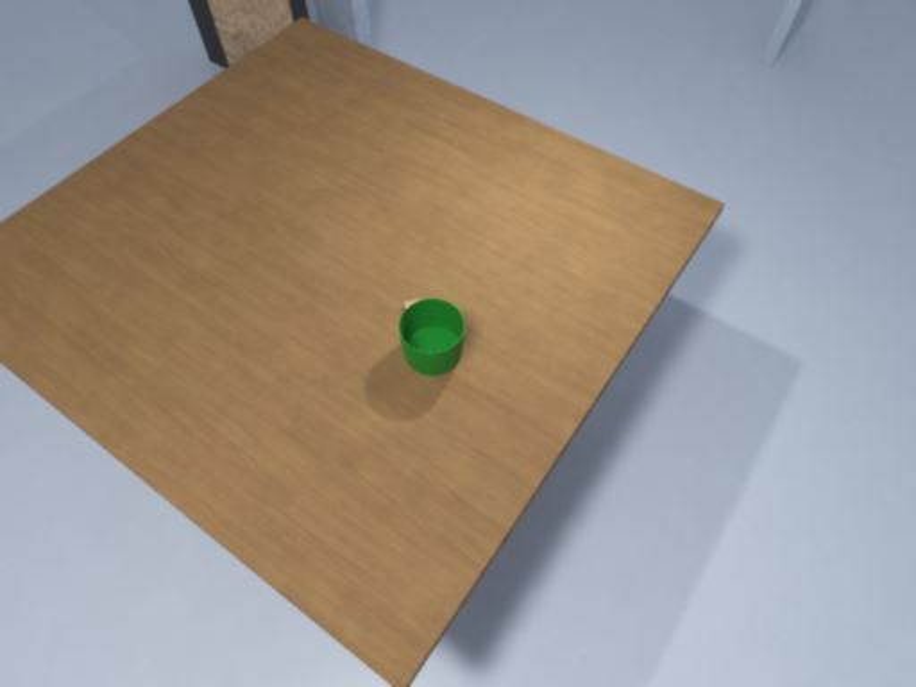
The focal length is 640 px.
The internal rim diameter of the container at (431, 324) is 104 millimeters.
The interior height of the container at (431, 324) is 76 millimeters.
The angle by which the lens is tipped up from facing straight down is 33°.
